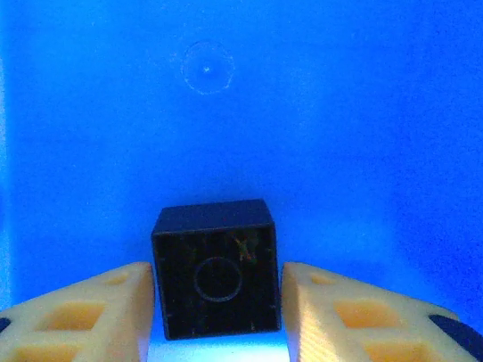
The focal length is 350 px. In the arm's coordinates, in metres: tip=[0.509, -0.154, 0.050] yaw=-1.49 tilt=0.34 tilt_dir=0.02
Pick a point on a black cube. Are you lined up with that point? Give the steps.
Black cube: pixel (214, 248)
Going straight down, the gripper lands at: (217, 281)
Gap right in the image ≈ 0.000 m
Gap up in the image ≈ 0.010 m
Image right, in the arm's axes = (cos(yaw), sin(yaw)) = (cos(-1.49), sin(-1.49)) = (0.081, -0.997)
Image up, in the arm's axes = (-sin(yaw), cos(yaw)) = (0.997, 0.081)
Move = gap right · image right + gap up · image up = 0.000 · (0.081, -0.997) + 0.010 · (0.997, 0.081) = (0.010, 0.001) m
New position = tip + move = (0.509, -0.154) + (0.010, 0.001) = (0.519, -0.153) m
Length of the move = √(0.010² + 0.001²) = 0.010 m
Lined up (within 0.02 m)? 0.010 < 0.02, so yes
